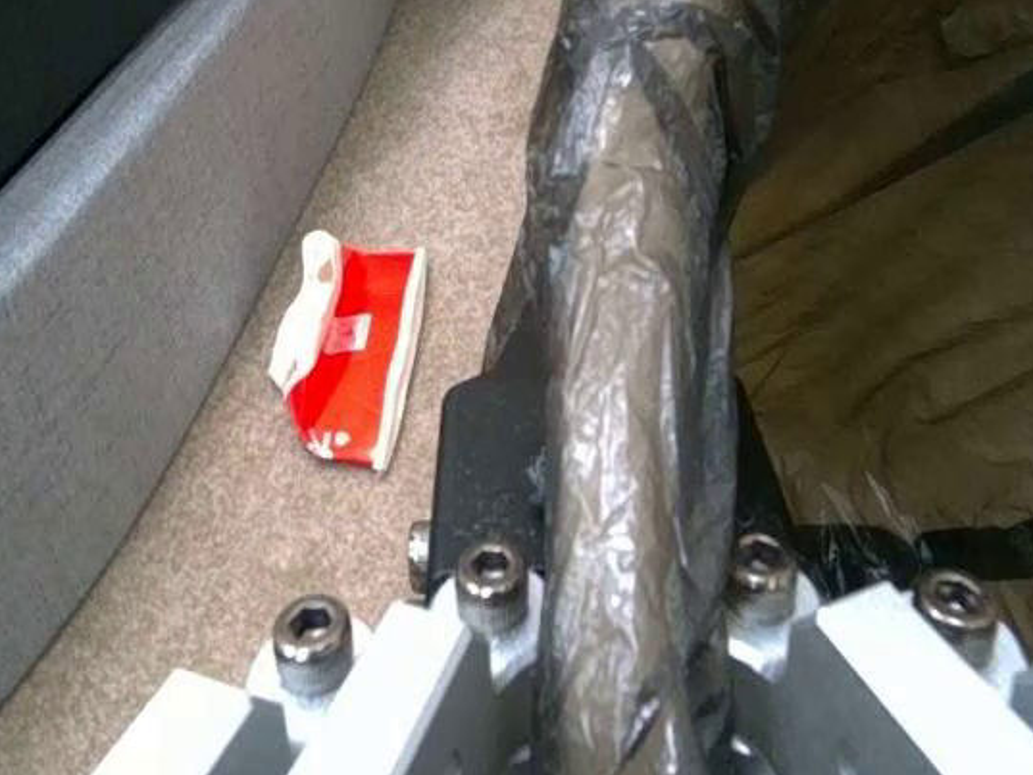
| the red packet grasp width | 0.095 meters |
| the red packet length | 0.140 meters |
